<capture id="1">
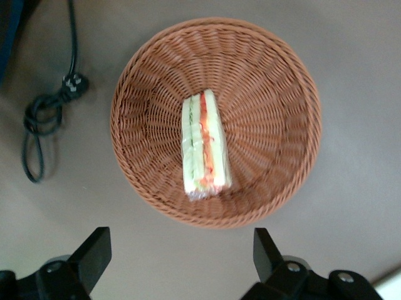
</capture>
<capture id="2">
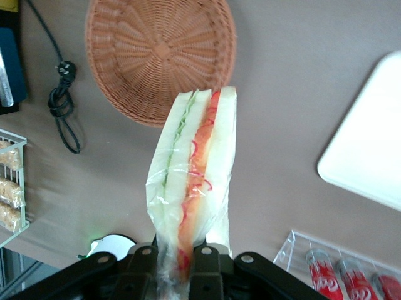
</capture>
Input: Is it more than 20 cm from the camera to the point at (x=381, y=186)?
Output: yep
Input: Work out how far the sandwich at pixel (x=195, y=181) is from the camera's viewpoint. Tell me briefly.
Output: Estimated at 13.9 cm.
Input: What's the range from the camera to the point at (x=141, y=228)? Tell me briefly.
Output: 68.4 cm, roughly.
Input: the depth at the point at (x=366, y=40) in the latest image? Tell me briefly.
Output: About 41.7 cm.
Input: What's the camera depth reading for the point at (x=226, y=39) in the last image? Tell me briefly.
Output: About 41.8 cm from the camera.
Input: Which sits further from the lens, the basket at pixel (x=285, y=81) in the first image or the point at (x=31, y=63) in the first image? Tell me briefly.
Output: I'd go with the point at (x=31, y=63) in the first image.
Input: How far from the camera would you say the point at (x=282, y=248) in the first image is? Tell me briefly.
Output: Roughly 41.5 cm from the viewpoint.
